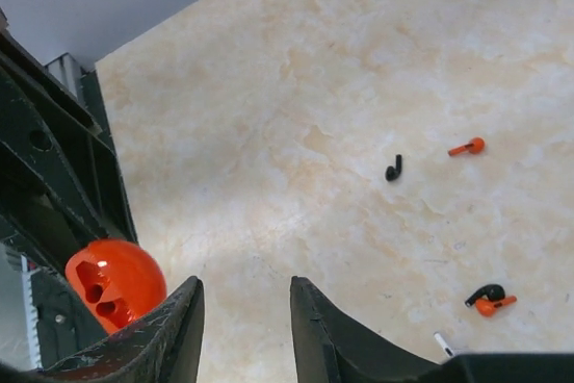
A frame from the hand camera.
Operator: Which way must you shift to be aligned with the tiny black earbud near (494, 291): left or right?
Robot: Right
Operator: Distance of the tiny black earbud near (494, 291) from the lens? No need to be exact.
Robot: 345 mm
